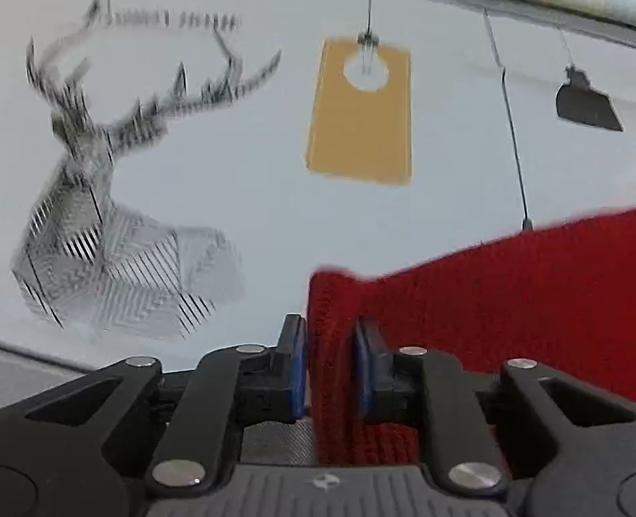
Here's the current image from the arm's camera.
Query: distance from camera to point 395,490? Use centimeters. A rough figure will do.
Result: 6 centimeters.
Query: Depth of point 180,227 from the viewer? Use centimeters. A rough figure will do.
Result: 26 centimeters.
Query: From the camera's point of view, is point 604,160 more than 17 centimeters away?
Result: Yes.
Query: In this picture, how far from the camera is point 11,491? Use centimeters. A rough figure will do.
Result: 5 centimeters.
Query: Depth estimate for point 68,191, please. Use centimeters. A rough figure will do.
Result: 26 centimeters.
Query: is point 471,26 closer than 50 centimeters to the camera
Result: Yes.
